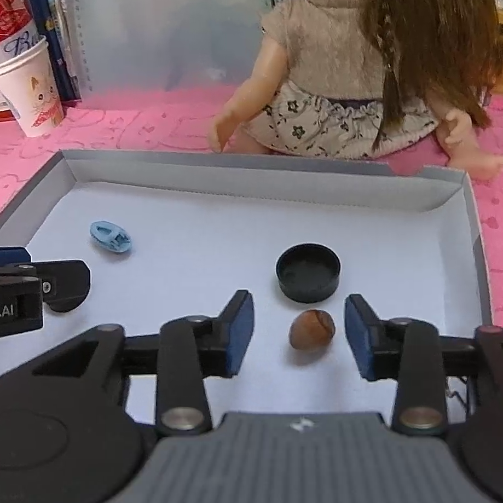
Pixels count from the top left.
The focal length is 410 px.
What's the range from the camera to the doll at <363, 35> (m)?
Approx. 0.261 m
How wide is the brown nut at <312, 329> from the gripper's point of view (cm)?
Approx. 2.0 cm
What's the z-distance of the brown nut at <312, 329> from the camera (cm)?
Approx. 18.1 cm
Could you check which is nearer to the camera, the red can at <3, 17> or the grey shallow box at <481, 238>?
The grey shallow box
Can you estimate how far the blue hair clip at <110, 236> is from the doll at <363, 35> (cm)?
Approx. 21.3 cm
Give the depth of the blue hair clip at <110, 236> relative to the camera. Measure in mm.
Approx. 236 mm
